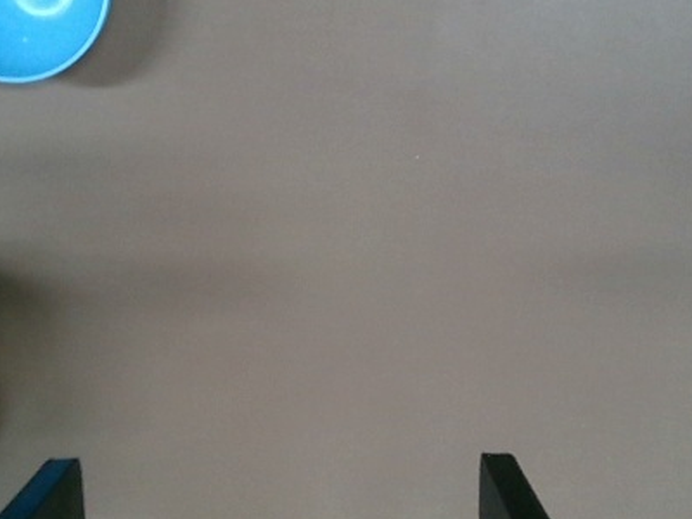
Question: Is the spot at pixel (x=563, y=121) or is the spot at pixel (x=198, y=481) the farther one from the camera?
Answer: The spot at pixel (x=198, y=481) sits farther back.

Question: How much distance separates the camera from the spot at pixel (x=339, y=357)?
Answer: I'd estimate 560 mm.

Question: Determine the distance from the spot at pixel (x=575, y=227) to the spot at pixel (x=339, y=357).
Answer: My estimate is 216 mm.

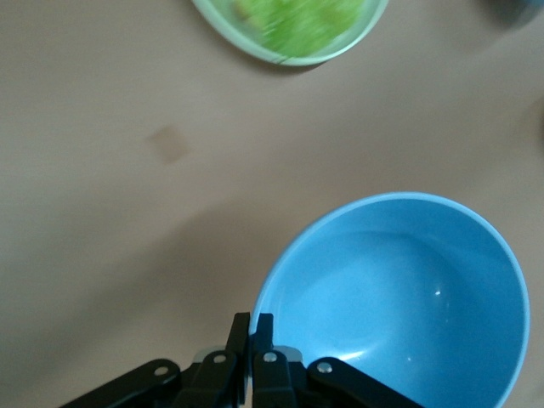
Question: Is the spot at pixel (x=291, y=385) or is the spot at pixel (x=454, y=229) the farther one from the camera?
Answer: The spot at pixel (x=454, y=229) sits farther back.

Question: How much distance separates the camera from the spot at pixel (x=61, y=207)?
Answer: I'd estimate 266 mm.

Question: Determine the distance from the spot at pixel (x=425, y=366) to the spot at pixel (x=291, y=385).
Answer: My estimate is 98 mm.

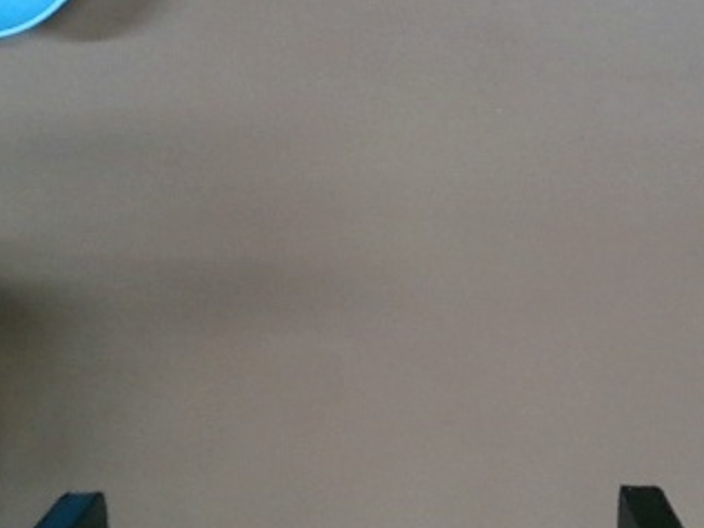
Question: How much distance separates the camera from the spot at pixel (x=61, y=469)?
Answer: I'd estimate 605 mm.

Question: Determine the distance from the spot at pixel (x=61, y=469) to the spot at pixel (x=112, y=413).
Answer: My estimate is 56 mm.

